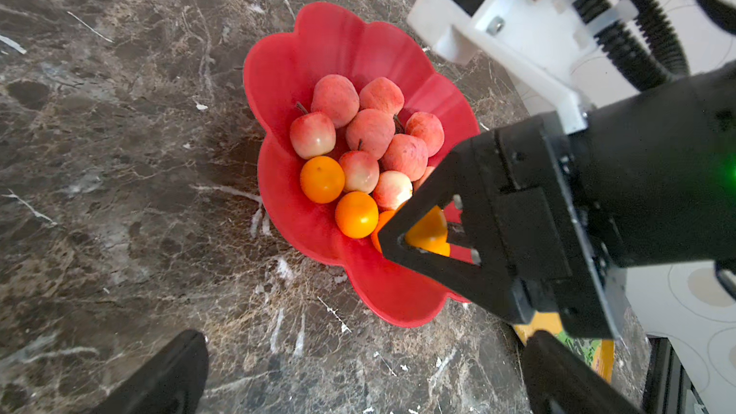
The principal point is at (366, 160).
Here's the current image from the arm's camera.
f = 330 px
Vector, fingertips to the peach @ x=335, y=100, camera axes x right, y down, z forward, mm.
(-23, -97, 163)
